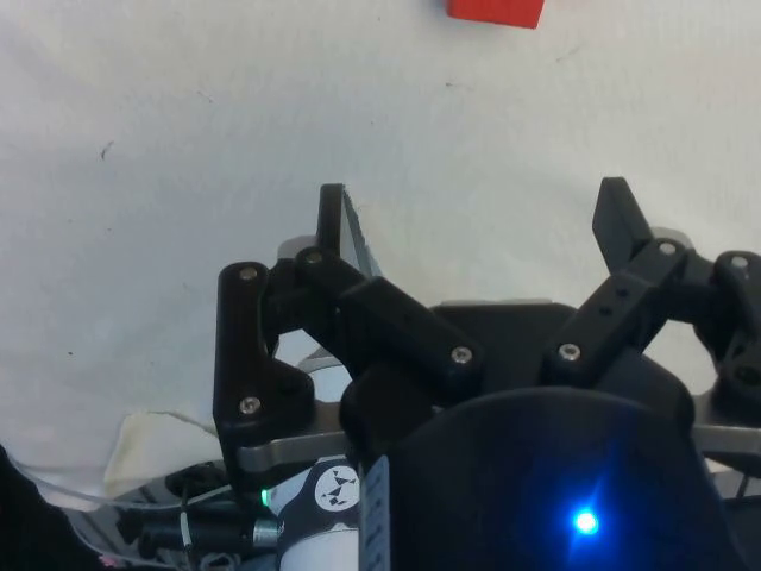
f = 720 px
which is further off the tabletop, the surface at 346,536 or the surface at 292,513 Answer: The surface at 346,536
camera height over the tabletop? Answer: 41.8 centimeters
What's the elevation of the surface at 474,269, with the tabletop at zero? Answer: 0.0 centimeters
